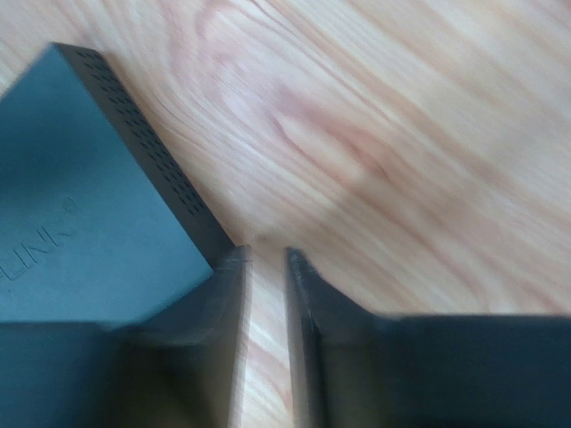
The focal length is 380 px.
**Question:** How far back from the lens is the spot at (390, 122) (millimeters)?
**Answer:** 137 millimeters

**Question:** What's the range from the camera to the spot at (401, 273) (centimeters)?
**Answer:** 15.0 centimeters

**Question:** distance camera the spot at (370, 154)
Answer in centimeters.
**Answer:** 14.1 centimeters

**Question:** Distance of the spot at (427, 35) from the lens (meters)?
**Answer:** 0.128 meters

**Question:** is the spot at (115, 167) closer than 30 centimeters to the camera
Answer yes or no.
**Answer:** Yes

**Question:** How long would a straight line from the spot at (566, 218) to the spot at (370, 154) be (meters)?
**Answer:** 0.069 meters

